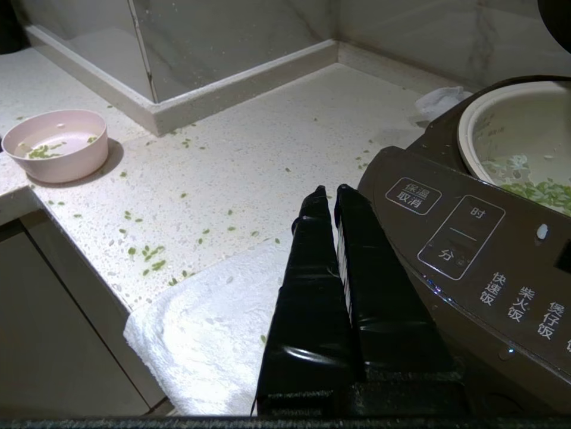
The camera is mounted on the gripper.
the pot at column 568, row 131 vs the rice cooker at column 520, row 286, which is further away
pot
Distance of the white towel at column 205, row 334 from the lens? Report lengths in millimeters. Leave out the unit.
340
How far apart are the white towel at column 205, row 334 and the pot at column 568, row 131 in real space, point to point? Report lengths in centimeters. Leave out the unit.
38.4
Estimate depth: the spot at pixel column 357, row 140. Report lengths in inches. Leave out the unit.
22.5
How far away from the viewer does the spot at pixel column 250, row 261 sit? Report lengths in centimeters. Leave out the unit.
40.0
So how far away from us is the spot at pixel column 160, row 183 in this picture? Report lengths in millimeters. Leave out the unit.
503
